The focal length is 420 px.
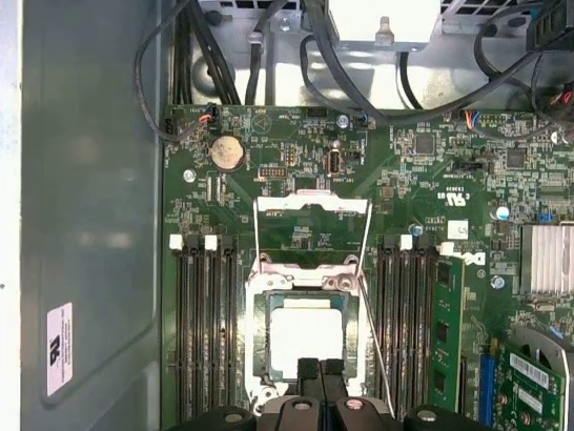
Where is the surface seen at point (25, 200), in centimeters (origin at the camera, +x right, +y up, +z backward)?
(-7.3, 0.4, -11.7)

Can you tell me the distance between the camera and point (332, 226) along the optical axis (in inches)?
10.24

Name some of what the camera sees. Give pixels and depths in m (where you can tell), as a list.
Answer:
- thin wire locking lever (377, 352)
- cpu cover (310, 203): 0.239 m

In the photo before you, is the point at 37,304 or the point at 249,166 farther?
the point at 249,166

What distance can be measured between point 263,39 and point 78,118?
0.15m

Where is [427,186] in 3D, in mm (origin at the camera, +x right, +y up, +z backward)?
(88, 18, -259)

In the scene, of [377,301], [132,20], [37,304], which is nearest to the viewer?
[37,304]

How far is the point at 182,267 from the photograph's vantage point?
258mm

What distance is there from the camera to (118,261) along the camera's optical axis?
204 millimetres

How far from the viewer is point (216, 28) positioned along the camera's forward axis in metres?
0.28

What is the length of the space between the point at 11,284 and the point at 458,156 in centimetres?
23.9

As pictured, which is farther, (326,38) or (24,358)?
(326,38)

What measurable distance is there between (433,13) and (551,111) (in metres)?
0.13

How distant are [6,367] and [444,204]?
0.23m

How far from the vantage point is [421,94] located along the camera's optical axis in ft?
0.88

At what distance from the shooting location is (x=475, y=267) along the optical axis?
0.26 m

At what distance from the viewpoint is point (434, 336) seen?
0.25 metres

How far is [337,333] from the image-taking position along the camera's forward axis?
25.3cm
